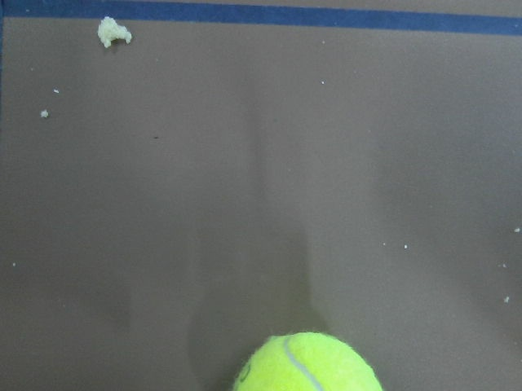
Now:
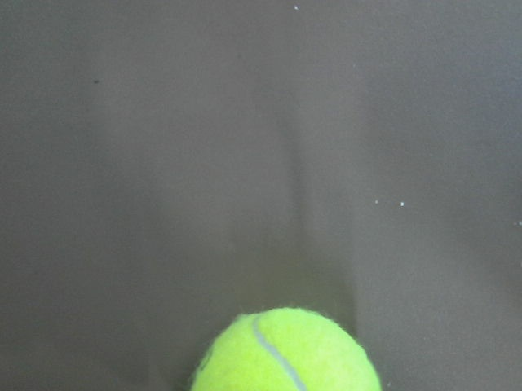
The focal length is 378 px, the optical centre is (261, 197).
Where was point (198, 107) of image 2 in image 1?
[239, 161]
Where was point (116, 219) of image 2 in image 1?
[167, 251]
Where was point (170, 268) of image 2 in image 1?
[210, 294]
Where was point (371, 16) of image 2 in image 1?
[385, 91]
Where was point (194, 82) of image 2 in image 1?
[237, 141]
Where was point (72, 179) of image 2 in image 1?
[132, 217]
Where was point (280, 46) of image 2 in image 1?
[309, 113]
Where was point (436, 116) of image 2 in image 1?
[436, 175]
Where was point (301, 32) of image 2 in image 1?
[326, 102]
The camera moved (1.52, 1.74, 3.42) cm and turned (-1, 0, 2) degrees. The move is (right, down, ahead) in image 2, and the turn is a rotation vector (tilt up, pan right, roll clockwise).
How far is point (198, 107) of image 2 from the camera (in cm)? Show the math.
Match in image 1: (239, 161)
Lens distortion: small
Corrected for the turn = (239, 161) rotated by (1, 0, -2) degrees = (238, 155)
Parallax in y = 155 - 107 = 48 px
Pixels from centre = 155 - 197 = -42 px
Depth = (focal length × move down - pixels from centre × move ahead) / parallax = (378 × 1.74 - (-42) × 3.42) / 48 = (657.72 - (-143.64)) / 48 = 801.36 / 48 = 16.7 cm
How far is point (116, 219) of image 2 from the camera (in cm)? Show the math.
Match in image 1: (167, 251)
Lens distortion: small
Corrected for the turn = (167, 251) rotated by (1, 0, -2) degrees = (169, 248)
Parallax in x = 169 - 116 = 53 px
Pixels from centre = 169 - 261 = -92 px
Depth = (focal length × move right - pixels from centre × move ahead) / parallax = (378 × 1.52 - (-92) × 3.42) / 53 = (574.56 - (-314.64)) / 53 = 889.2 / 53 = 16.8 cm
